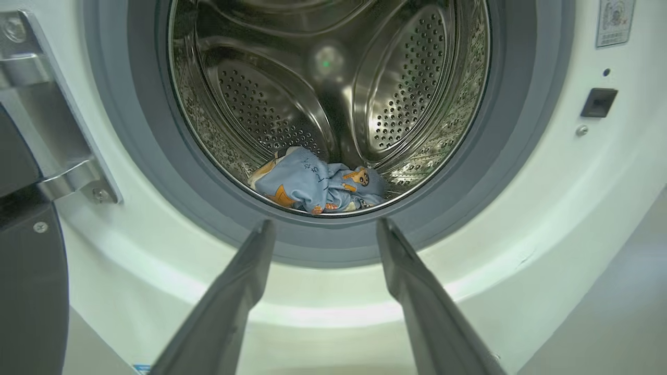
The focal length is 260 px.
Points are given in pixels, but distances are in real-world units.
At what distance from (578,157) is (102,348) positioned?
0.527 metres

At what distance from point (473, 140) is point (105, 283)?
1.199ft

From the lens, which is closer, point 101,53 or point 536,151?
point 101,53

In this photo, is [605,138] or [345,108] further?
[345,108]

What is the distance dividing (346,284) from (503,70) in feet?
0.789

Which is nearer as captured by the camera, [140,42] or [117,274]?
[140,42]

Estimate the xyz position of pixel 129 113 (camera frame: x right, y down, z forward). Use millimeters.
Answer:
(-139, -46, 169)

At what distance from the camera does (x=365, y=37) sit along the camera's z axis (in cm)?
46.3

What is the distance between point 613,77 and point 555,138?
2.15 inches

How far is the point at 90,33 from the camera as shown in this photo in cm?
14.3

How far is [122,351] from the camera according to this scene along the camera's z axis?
288 millimetres

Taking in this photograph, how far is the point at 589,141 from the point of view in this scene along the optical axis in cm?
19.7

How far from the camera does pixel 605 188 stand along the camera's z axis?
20.2 cm

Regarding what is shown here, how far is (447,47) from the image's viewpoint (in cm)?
46.8

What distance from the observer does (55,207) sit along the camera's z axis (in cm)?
16.3

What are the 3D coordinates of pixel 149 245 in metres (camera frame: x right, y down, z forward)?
(-0.168, 0.058, 0.228)

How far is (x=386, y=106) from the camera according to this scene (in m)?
0.542
